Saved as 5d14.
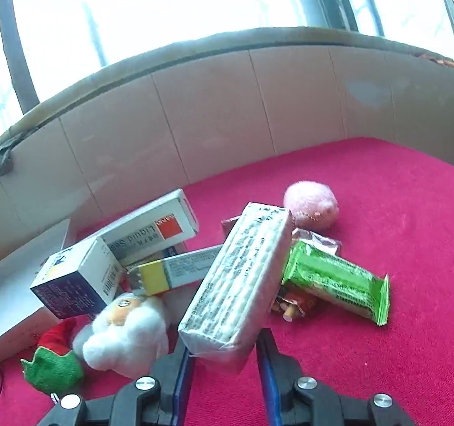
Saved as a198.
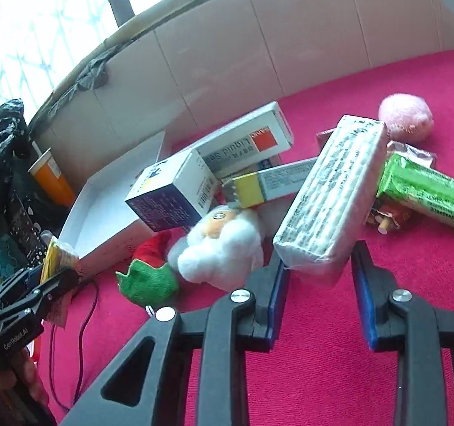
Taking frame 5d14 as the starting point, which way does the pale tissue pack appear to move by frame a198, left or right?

Right.

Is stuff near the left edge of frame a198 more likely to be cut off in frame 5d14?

Yes.

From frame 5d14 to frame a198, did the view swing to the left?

Yes.

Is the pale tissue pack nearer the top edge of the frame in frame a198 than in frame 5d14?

Yes.

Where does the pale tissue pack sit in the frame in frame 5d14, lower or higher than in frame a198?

Lower.

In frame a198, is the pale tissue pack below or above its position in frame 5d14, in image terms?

Above.

